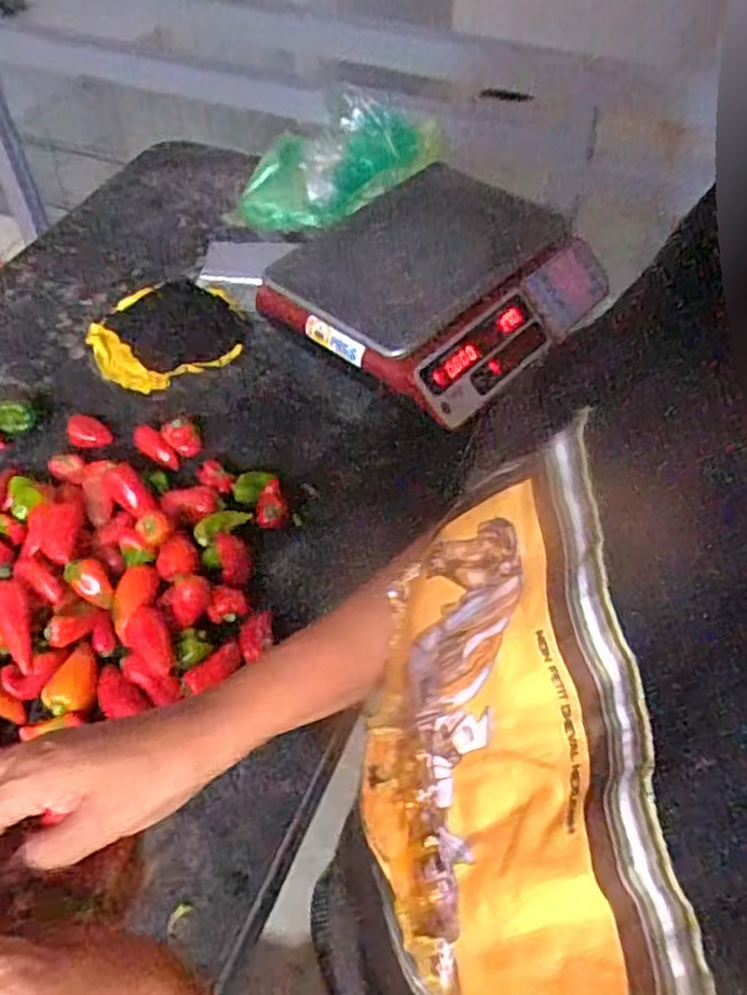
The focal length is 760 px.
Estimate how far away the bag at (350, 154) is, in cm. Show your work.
Opposite edges: (232, 223), (410, 111)
Actual size ~ 32.3 cm
Apparent size = sqrt((410 - 232)**2 + (223 - 111)**2) = 210 px
Depth = focal length * actual size / apparent size = 760 * 32.3 / 210 = 116.9 cm
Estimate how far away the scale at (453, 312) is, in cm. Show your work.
Opposite edges: (258, 309), (607, 283)
Actual size ~ 46.3 cm
Apparent size = sqrt((607 - 258)**2 + (309 - 283)**2) = 350 px
Depth = focal length * actual size / apparent size = 760 * 46.3 / 350 = 100.5 cm
